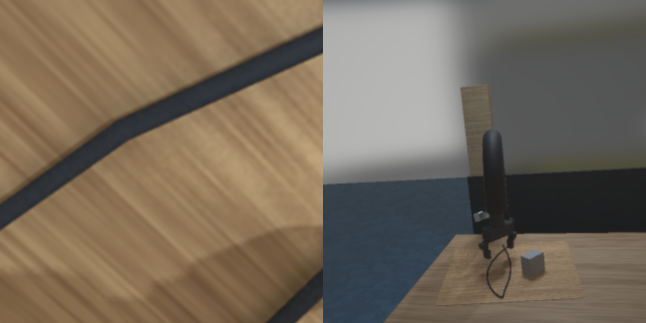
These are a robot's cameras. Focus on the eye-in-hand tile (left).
Input: Depth reading at the surface at column 177, row 172?
[A] 13.0 centimeters
[B] 25.4 centimeters
Output: [A]
Input: How far does the surface at column 15, row 31 lie from the point of view of this shot?
[A] 12.6 centimeters
[B] 5.4 centimeters
[C] 8.2 centimeters
[D] 19.2 centimeters
Output: [A]
Input: Need depth of the surface at column 88, row 35 from the camera.
[A] 3.9 centimeters
[B] 12.3 centimeters
[C] 5.8 centimeters
[D] 8.4 centimeters
Output: [B]
Input: How far into the scene is the surface at column 47, row 3, counting from the camera?
[A] 21.1 centimeters
[B] 12.3 centimeters
Output: [B]
Input: Kindly provide the distance between the surface at column 88, row 35 and the surface at column 47, row 3.
Output: 1.0 centimeters
Input: Please give distance of the surface at column 177, row 172 from the surface at column 15, row 31.
[A] 4.3 centimeters
[B] 15.1 centimeters
[C] 6.5 centimeters
[D] 9.9 centimeters
Output: [A]
